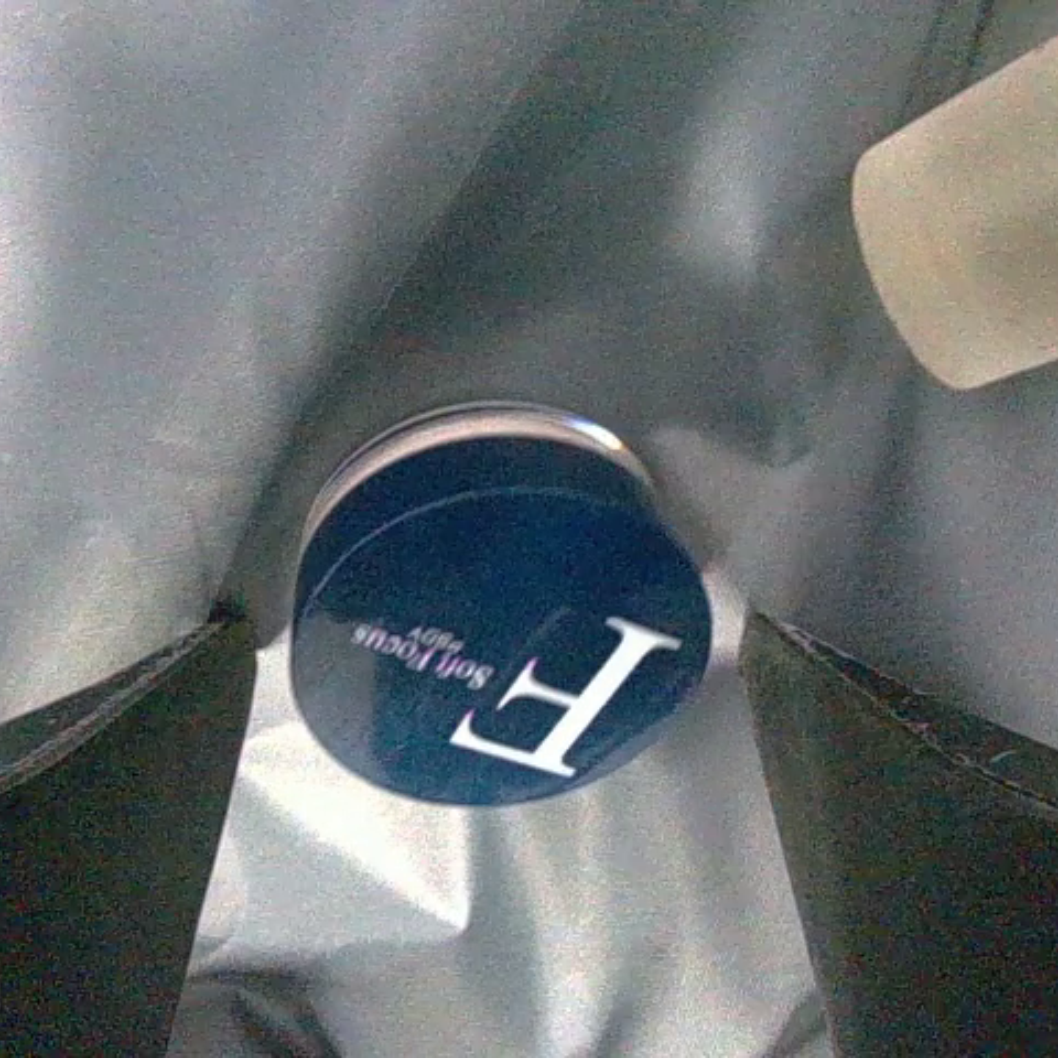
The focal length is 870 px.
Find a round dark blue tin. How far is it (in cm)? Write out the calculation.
Pixel: (497, 640)
Edge pixels: (294, 605), (710, 605)
Span in pixels = 710 - 294 = 416 px
True span ≈ 6.2 cm
Depth = focal length × true span / span in pixels = 870 × 6.2 / 416 = 13.0 cm
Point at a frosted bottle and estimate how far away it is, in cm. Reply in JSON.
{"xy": [1030, 221], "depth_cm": 10.2}
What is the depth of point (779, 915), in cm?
18.4
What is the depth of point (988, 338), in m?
0.112
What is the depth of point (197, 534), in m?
0.135
